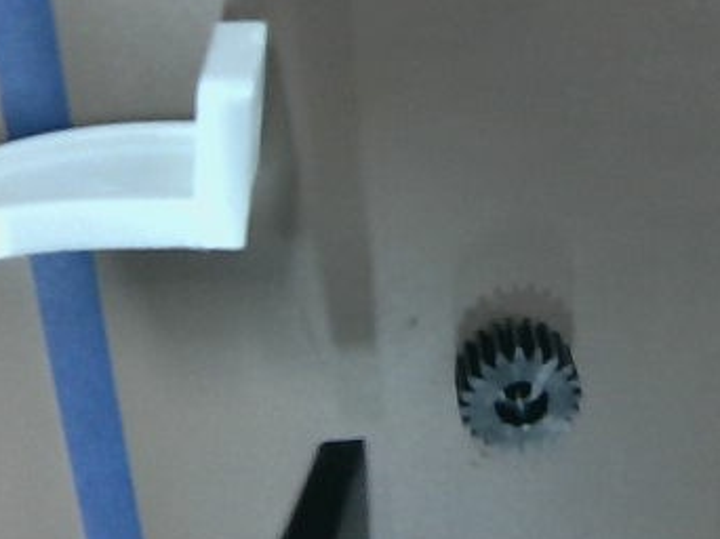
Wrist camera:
> aim check on the small gear, tolerance 1 inch
Reply YES or NO.
YES.
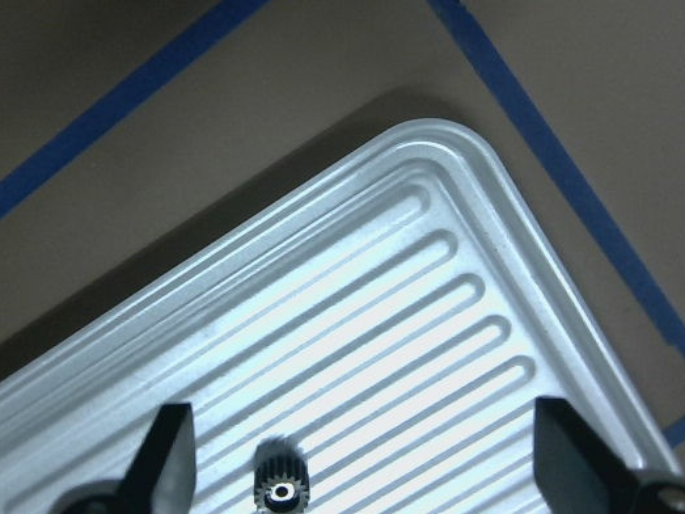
> aim check on the ribbed metal tray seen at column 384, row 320, tolerance 1 inch
Reply YES or NO.
YES.
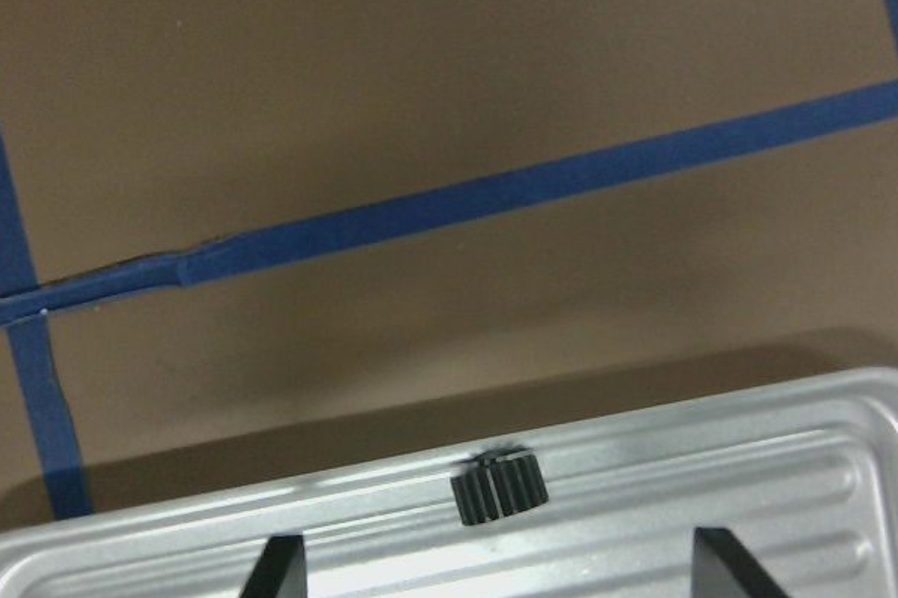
> aim check on the ribbed metal tray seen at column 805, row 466, tolerance 2 inches
Reply YES or NO.
NO.
